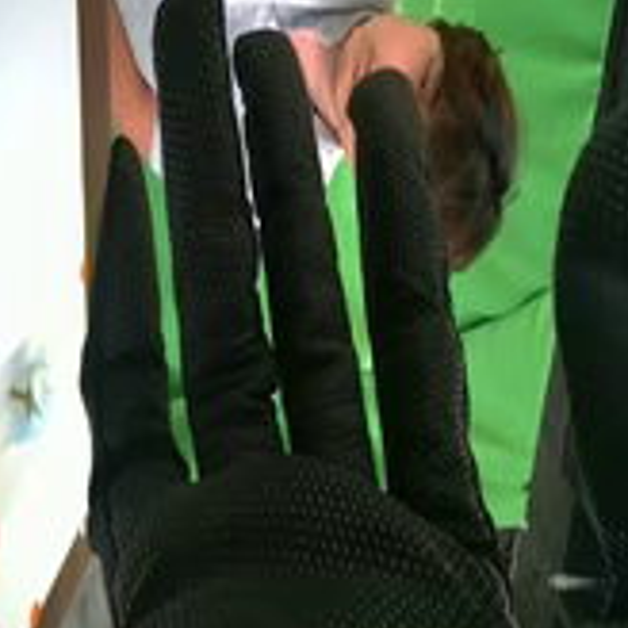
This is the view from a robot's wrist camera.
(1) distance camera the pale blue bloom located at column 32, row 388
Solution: 11.5 in
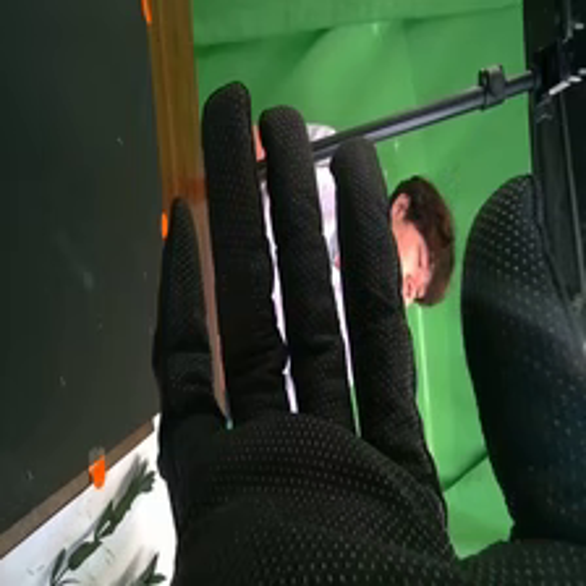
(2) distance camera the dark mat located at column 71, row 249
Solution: 8.7 in
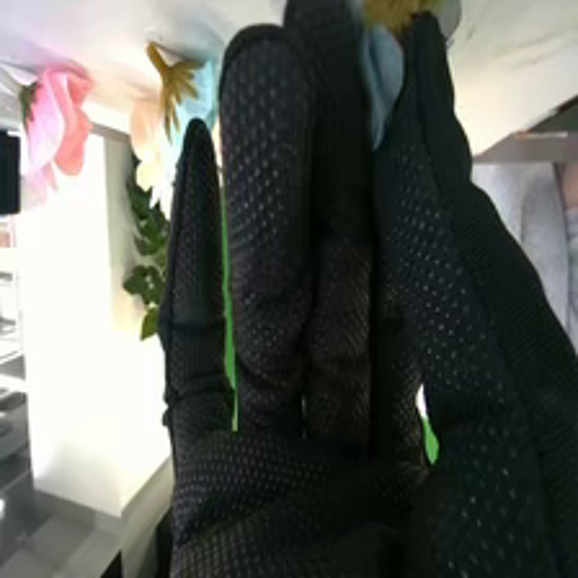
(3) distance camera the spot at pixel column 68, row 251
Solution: 86.8 in
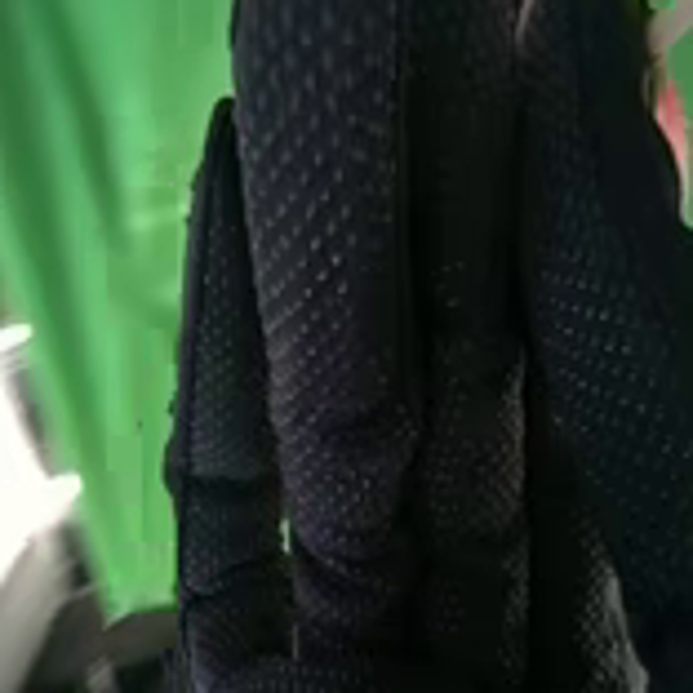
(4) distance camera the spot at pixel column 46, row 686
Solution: 100.9 in
